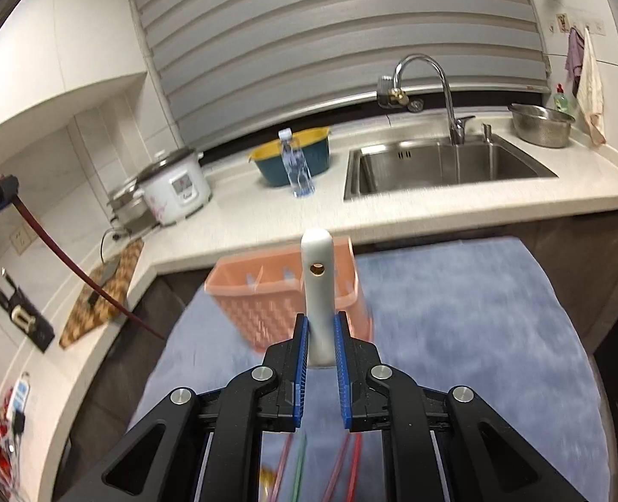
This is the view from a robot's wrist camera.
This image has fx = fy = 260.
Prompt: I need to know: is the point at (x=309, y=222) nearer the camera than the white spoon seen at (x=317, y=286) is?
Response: No.

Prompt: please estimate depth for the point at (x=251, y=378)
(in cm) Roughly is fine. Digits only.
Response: 7

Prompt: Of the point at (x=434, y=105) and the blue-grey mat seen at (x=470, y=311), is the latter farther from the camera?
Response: No.

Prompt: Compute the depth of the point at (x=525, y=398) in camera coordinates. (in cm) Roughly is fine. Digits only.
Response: 18

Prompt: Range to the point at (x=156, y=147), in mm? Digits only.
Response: 1070

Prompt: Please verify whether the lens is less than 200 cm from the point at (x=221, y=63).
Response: Yes.

